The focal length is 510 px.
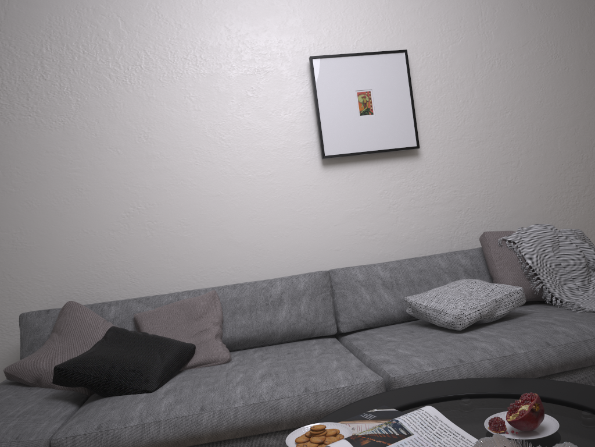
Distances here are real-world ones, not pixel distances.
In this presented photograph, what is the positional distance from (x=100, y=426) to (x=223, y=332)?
2.72 ft

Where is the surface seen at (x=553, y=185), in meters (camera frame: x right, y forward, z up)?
(1.46, 3.19, 0.24)

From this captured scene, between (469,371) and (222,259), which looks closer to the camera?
(469,371)

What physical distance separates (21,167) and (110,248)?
0.61 metres

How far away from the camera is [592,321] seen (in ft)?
6.78

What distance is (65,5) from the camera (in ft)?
8.92

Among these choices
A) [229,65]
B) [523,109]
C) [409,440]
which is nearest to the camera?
[409,440]

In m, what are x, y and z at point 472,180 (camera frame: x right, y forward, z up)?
(0.93, 3.10, 0.26)

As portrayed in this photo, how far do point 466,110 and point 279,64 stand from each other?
115 centimetres

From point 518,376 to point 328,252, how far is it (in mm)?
1325

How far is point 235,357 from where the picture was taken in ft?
7.50

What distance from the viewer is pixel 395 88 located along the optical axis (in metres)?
2.96

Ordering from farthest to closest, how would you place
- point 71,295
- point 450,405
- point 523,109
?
point 523,109
point 71,295
point 450,405

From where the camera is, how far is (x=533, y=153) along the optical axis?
3.17 meters

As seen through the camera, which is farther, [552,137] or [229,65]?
[552,137]

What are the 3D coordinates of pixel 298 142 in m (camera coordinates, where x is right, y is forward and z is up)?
(-0.11, 2.92, 0.46)

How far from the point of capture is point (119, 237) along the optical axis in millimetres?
2738

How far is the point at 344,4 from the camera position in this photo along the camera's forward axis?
2.99 meters

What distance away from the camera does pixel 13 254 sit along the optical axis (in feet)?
8.68

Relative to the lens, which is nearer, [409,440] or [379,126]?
[409,440]

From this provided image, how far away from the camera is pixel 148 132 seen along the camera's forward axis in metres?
2.78

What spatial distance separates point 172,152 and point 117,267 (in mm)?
681

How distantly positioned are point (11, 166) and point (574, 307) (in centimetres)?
284
